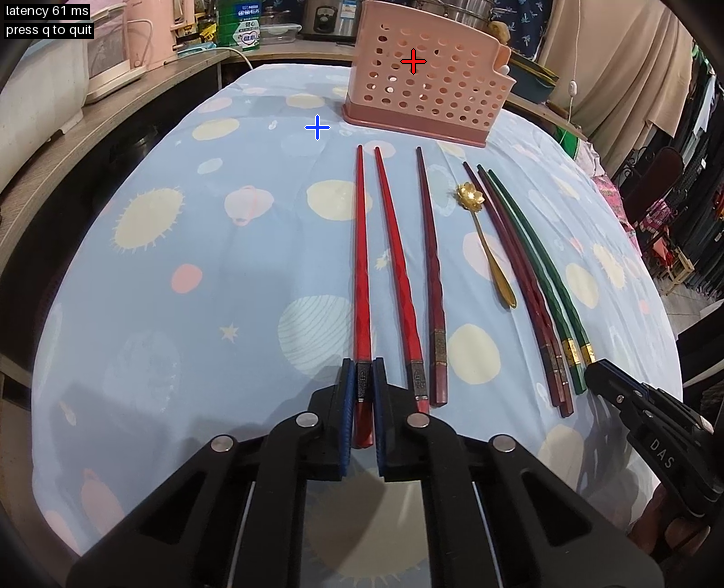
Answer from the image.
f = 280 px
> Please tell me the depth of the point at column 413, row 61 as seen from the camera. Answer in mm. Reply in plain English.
Seen from the camera, the point at column 413, row 61 lies at a depth of 200 millimetres.
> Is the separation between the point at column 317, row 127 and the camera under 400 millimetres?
Yes
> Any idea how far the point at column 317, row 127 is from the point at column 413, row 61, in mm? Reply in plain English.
Going straight from the point at column 317, row 127 to the point at column 413, row 61 covers 122 millimetres.
